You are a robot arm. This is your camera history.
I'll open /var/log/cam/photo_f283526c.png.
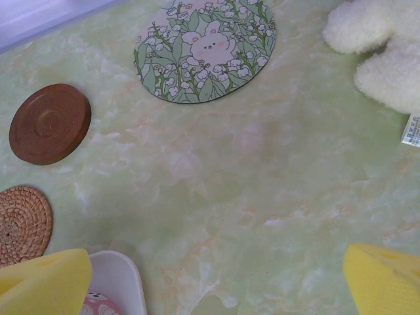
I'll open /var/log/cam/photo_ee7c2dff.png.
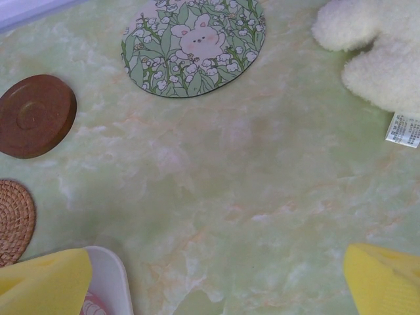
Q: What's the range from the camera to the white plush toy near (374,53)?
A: It's roughly 219 mm from the lens.
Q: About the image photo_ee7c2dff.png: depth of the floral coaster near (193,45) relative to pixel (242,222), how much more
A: Something like 73 mm.
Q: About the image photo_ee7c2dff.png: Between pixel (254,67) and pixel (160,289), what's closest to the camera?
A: Pixel (160,289) sits closer.
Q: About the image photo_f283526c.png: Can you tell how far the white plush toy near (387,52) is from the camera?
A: The white plush toy near (387,52) sits about 220 mm away.
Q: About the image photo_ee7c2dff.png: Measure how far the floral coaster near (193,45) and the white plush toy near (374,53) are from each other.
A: Somewhere around 190 mm.
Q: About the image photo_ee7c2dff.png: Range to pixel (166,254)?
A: Depth: 235 mm.
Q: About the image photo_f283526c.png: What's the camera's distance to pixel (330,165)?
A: Roughly 236 mm.
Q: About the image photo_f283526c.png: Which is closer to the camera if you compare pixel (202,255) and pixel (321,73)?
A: That would be pixel (202,255).
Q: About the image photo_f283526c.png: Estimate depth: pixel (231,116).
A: Estimated at 275 mm.
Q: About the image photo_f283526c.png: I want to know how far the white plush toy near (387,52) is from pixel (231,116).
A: They're about 150 mm apart.
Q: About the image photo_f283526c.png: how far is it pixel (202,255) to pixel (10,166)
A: Estimated: 269 mm.
